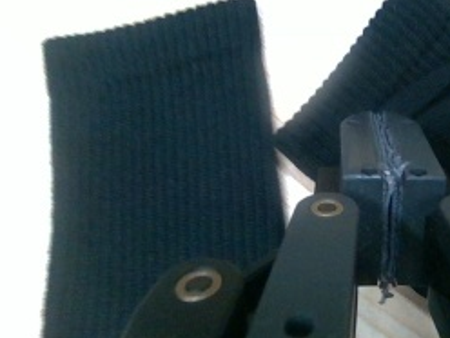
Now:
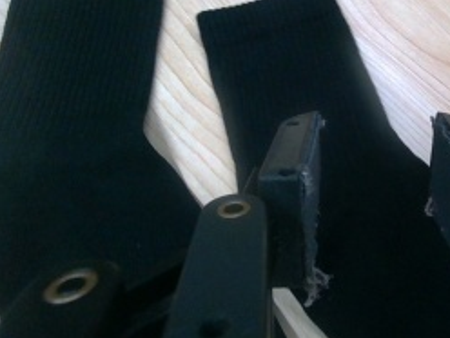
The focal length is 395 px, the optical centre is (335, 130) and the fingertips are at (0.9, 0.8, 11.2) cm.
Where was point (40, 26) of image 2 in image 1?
[99, 152]
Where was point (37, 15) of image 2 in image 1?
[88, 132]
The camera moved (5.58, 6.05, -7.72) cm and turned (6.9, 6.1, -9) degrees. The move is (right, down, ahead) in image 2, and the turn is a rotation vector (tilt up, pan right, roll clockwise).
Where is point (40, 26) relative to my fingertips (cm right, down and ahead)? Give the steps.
In image 1: (99, 152)
Lens distortion: small
Corrected for the turn = (99, 152) rotated by (-6.9, -6.1, 9) degrees = (31, 159)
Shift in y = 159 − 26 = 133 px
Pixels from centre = 159 − 130 = 29 px
Depth = (focal length × move down − pixels from centre × move ahead) / shift = (395 × 6.05 − 29 × (-7.72)) / 133 = (2389.75 − (-223.88)) / 133 = 2613.63 / 133 = 19.7 cm
Right of the camera ≈ -14.9 cm
Down from the camera ≈ -5.2 cm
From the fingertips = (right, down, depth) − fingertips = (-14.9, -5.2, 19.7) − (0.9, 0.8, 11.2) = (-15.8, -6.0, 8.5) cm
Between the fingers? no
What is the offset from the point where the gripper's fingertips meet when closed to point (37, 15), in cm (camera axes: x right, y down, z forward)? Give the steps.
In image 1: (88, 132)
Lens distortion: small
Corrected for the turn = (88, 132) rotated by (-6.9, -6.1, 9) degrees = (24, 136)
Shift in y = 136 − 15 = 121 px
Pixels from centre = 136 − 130 = 6 px
Depth = (focal length × move down − pixels from centre × move ahead) / shift = (395 × 6.05 − 6 × (-7.72)) / 121 = (2389.75 − (-46.32)) / 121 = 2436.07 / 121 = 20.1 cm
Right of the camera ≈ -15.4 cm
Down from the camera ≈ -5.9 cm
From the fingertips = (right, down, depth) − fingertips = (-15.4, -5.9, 20.1) − (0.9, 0.8, 11.2) = (-16.3, -6.7, 8.9) cm
Between the fingers? no
